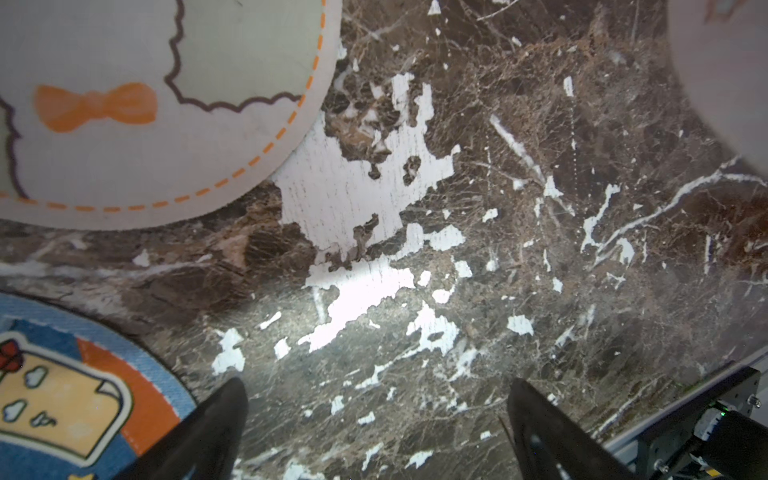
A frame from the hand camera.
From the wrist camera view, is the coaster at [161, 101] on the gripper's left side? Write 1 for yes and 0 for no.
1

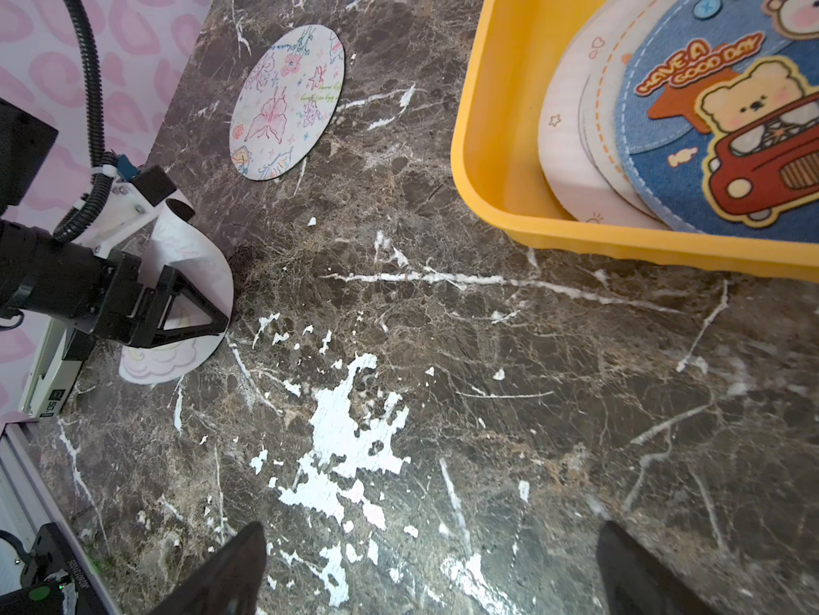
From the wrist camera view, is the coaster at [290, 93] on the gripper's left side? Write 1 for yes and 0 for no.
1

